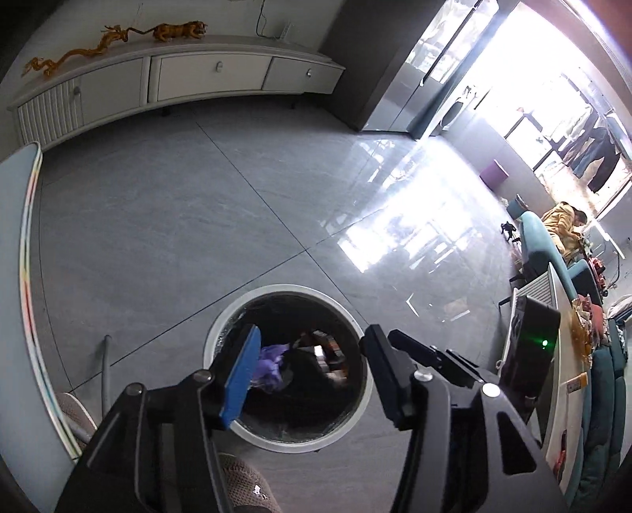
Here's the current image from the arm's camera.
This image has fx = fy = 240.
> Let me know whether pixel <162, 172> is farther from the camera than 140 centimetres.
no
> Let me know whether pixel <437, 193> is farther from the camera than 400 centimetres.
no
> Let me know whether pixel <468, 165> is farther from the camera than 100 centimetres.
yes
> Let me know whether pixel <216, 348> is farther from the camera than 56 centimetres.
no
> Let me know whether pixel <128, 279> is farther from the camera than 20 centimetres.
yes
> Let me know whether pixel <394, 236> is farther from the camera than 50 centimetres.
yes
